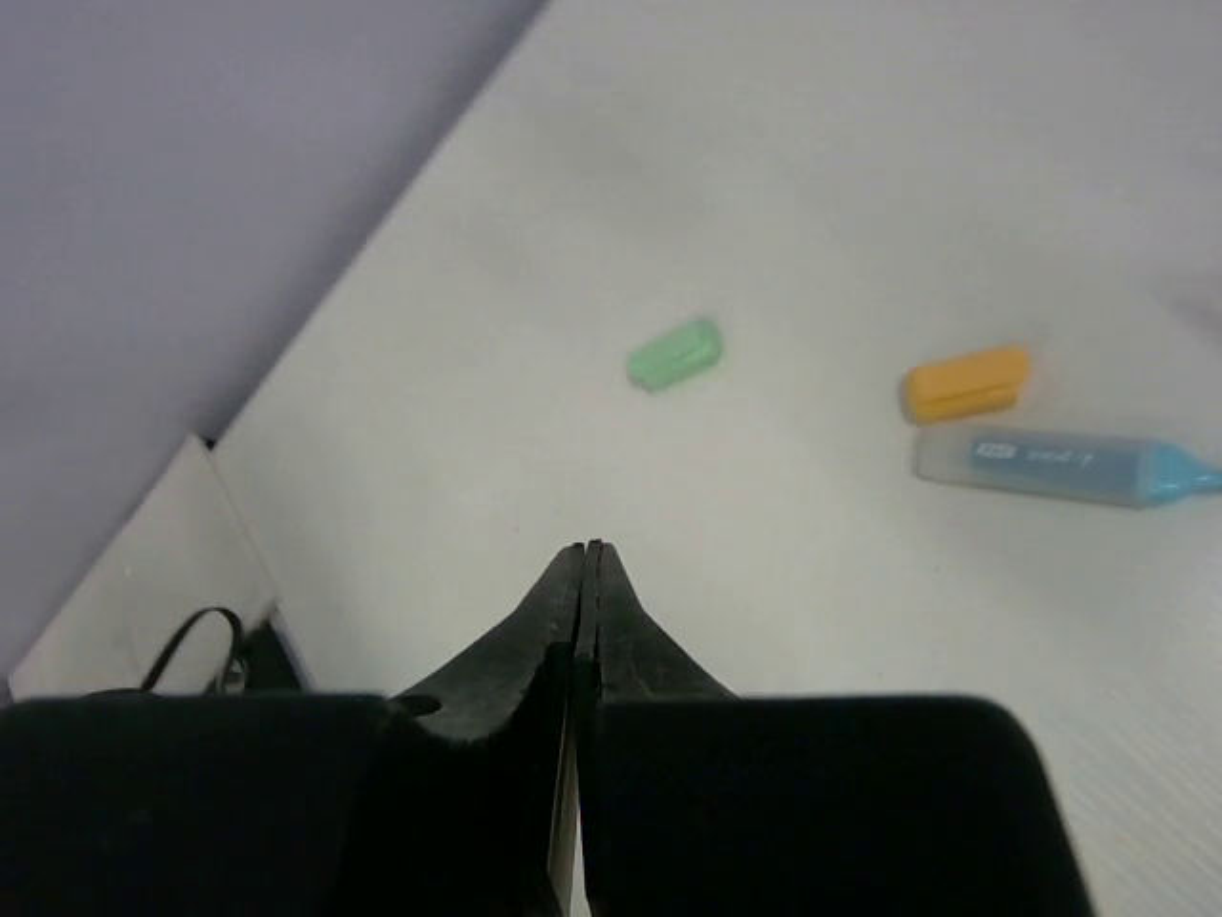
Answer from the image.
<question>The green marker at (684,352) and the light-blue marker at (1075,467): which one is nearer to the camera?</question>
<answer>The light-blue marker</answer>
